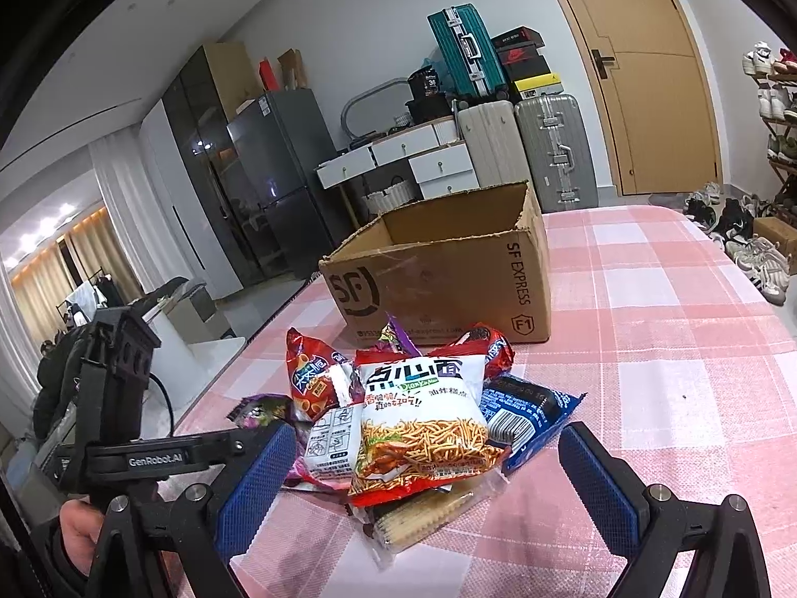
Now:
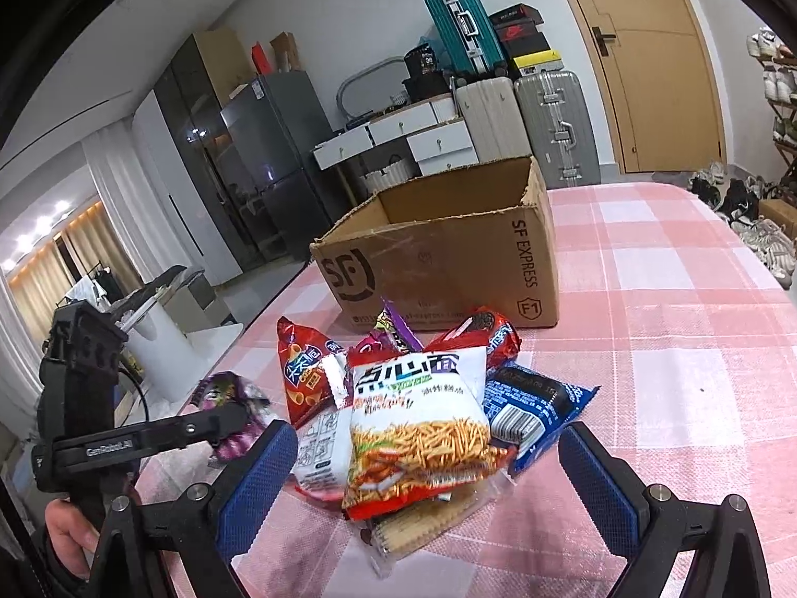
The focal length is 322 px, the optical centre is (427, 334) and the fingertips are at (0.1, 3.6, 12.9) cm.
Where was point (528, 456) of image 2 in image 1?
[519, 456]
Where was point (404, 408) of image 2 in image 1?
[413, 407]
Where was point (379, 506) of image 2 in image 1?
[384, 495]
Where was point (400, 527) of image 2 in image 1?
[401, 520]
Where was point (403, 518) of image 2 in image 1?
[404, 512]
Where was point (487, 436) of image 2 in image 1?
[485, 436]
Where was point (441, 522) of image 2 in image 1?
[439, 515]
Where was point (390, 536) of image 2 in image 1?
[392, 528]
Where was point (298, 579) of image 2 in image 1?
[301, 573]
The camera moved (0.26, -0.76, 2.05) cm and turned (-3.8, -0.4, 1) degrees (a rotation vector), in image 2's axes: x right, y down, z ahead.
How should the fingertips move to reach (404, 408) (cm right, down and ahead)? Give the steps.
Same point in image 1: (413, 407)
Lens distortion: small
With the camera's turn undone = (413, 407) rotated by (3.8, 0.4, -1) degrees = (416, 385)
Parallax in y = 385 - 408 = -23 px
Pixels from centre = 385 - 334 = 51 px
Depth = (focal length * move down - pixels from centre * move ahead) / parallax = (322 * (-0.76) - 51 * 2.05) / (-23) = (-244.72 - 104.55) / (-23) = -349.27 / (-23) = 15.2 cm
Right of the camera = (x - centre x) * depth / focal length = (404 - 427) * 15.2 / 322 = -1.1 cm
Down from the camera = (y - centre y) * depth / focal length = (408 - 334) * 15.2 / 322 = 3.5 cm
Offset = (right, down, depth) - fingertips = (-1.1, 3.5, 15.2) - (0.1, 3.6, 12.9) = (-1.2, -0.1, 2.3) cm
Would the fingertips close on that exact spot? no
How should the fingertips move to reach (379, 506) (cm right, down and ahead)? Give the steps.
Same point in image 1: (384, 495)
Lens distortion: too large to triangulate
Depth: about 13.6 cm
Right of the camera: about -2.3 cm
Down from the camera: about 8.2 cm
Offset = (right, down, depth) - fingertips = (-2.3, 8.2, 13.6) - (0.1, 3.6, 12.9) = (-2.4, 4.6, 0.7) cm
Would the fingertips close on that exact spot? no
